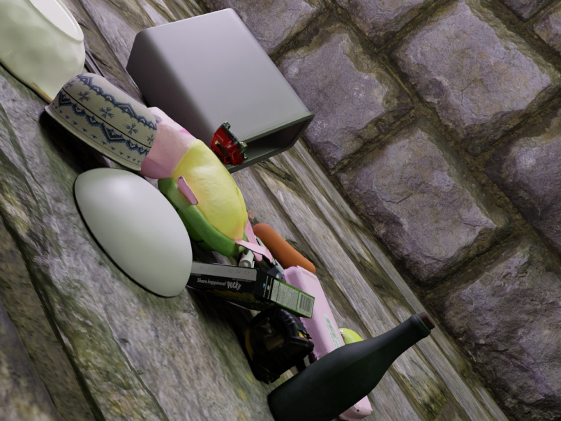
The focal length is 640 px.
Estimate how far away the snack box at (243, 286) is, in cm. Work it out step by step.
Endpoints: (188, 278), (314, 299)
Actual size: about 13.9 cm
Size in pixels = sqrt((314 - 188)^2 + (299 - 278)^2) = 128 px
Depth = focal length * actual size / size in pixels = 640 * 13.9 / 128 = 69.5 cm
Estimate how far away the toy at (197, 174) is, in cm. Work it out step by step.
Endpoints: (149, 107), (271, 262)
Actual size: about 23.2 cm
Size in pixels = sqrt((271 - 149)^2 + (262 - 107)^2) = 197 px
Depth = focal length * actual size / size in pixels = 640 * 23.2 / 197 = 75.4 cm
